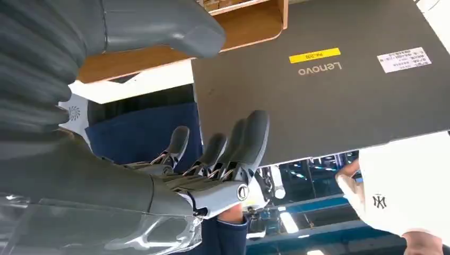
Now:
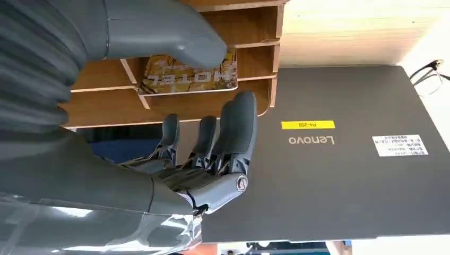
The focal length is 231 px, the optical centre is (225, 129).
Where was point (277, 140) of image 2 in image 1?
[287, 73]
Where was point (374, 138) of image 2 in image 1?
[379, 57]
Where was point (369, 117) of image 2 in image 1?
[372, 39]
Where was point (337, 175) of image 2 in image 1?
[347, 96]
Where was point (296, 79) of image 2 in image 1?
[298, 14]
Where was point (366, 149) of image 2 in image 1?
[372, 68]
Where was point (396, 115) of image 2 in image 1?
[398, 33]
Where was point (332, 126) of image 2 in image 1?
[338, 52]
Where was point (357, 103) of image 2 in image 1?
[359, 27]
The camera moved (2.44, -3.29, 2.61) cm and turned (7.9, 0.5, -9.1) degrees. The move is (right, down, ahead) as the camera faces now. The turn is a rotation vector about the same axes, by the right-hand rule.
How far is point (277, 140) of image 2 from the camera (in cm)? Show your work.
Same point in image 1: (287, 73)
Lens distortion: small
With the camera's turn undone = (287, 73) rotated by (-7.9, -0.5, 9.1) degrees = (289, 116)
Shift in y = 116 - 140 = -24 px
Pixels from centre = 116 - 129 = -13 px
Depth = (focal length * move down - pixels from centre * move ahead) / shift = (231 * (-3.29) - (-13) * 2.61) / (-24) = (-759.99 - (-33.93)) / (-24) = -726.06 / (-24) = 30.3 cm
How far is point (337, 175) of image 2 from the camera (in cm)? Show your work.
Same point in image 1: (347, 96)
Lens distortion: small
With the camera's turn undone = (347, 96) rotated by (-7.9, -0.5, 9.1) degrees = (345, 147)
Shift in y = 147 - 175 = -28 px
Pixels from centre = 147 - 129 = 18 px
Depth = (focal length * move down - pixels from centre * move ahead) / shift = (231 * (-3.29) - 18 * 2.61) / (-28) = (-759.99 - 46.98) / (-28) = -806.97 / (-28) = 28.8 cm
